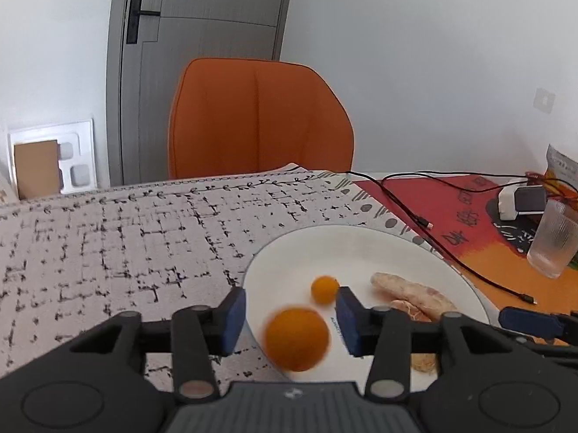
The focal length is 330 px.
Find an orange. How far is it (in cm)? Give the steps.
Position in the image: (323, 289)
Endpoints: (325, 275), (325, 304)
Span in pixels = 304 − 275 = 29 px
Real span ≈ 2.4 cm
Distance = focal length × real span ÷ span in pixels = 330 × 2.4 ÷ 29 = 27.3 cm
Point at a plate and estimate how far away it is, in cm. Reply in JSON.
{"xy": [279, 275], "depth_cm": 26.9}
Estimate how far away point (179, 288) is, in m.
0.262
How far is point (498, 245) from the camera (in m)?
0.445
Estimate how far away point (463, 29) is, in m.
0.726
